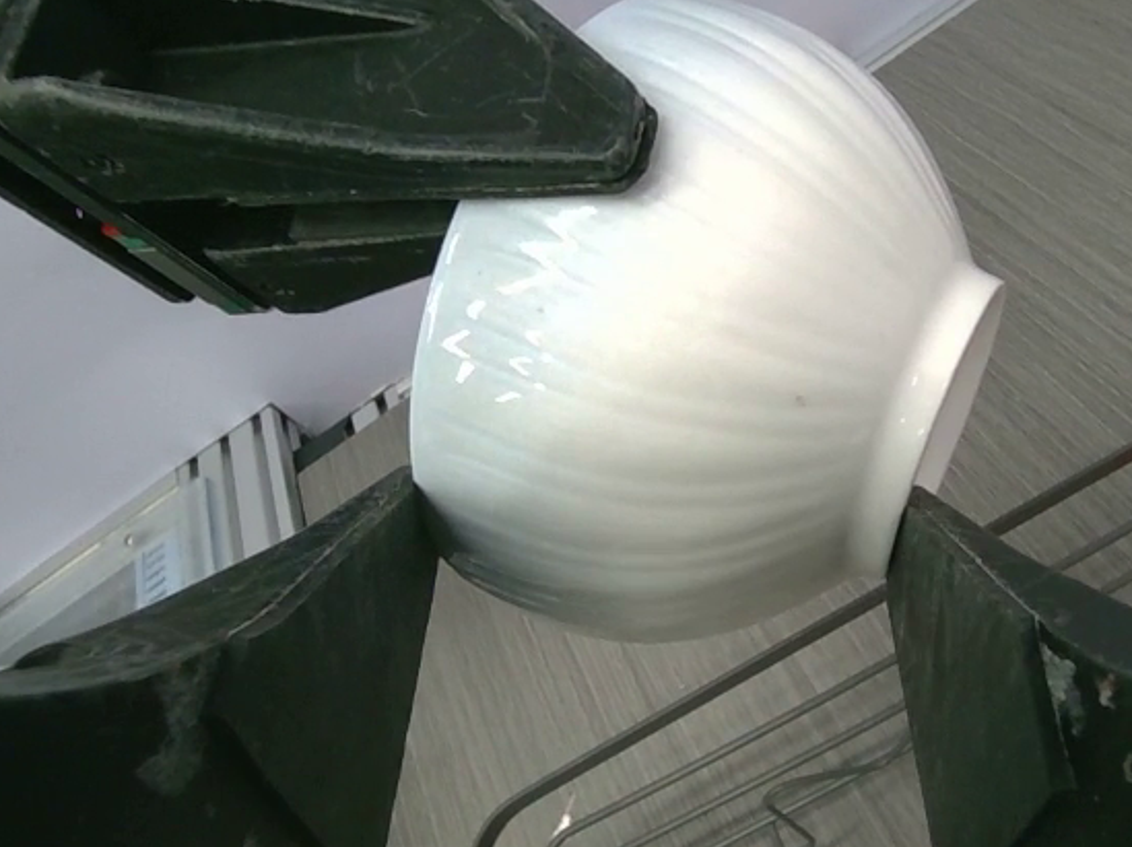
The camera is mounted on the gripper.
Input: Am I right that the white bowl is wider than 20 cm?
A. Yes B. No
Output: B. No
